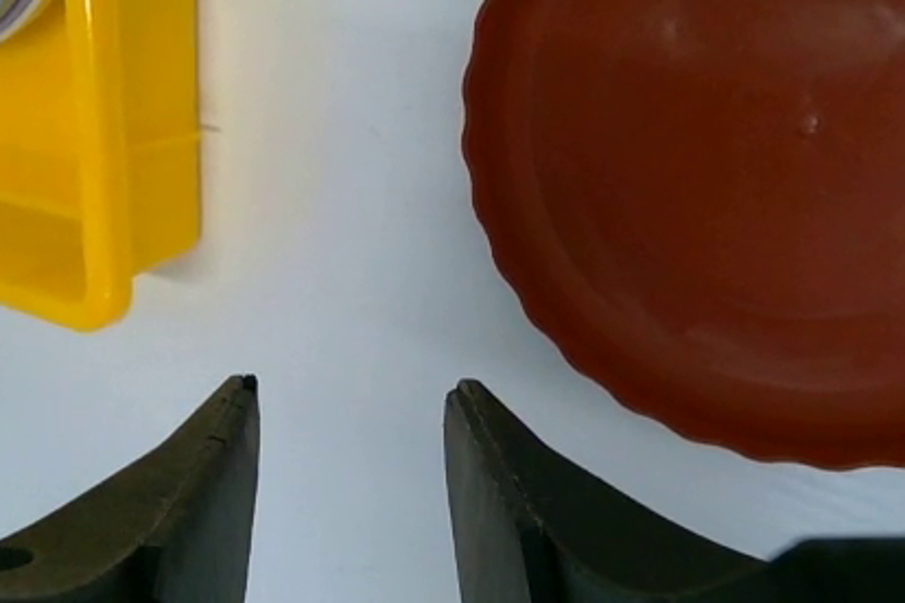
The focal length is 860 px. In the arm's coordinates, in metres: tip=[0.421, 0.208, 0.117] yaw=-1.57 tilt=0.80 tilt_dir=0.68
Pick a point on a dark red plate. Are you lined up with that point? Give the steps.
Dark red plate: at (757, 92)
Where the gripper would land if lowered vertically: (586, 248)
Gap right in the image: about 0.042 m
Gap up in the image: about 0.046 m
Image right, in the arm's axes = (cos(yaw), sin(yaw)) = (cos(-1.57), sin(-1.57)) = (0.001, -1.000)
Image up, in the arm's axes = (-sin(yaw), cos(yaw)) = (1.000, 0.001)
Move = gap right * image right + gap up * image up = 0.042 * (0.001, -1.000) + 0.046 * (1.000, 0.001) = (0.046, -0.042) m
Goal = tip + move = (0.421, 0.208) + (0.046, -0.042) = (0.467, 0.166) m
Length of the move = sqrt(0.046^2 + (-0.042)^2) = 0.062 m
Lined up (within 0.02 m)? 0.062 >= 0.02, so no
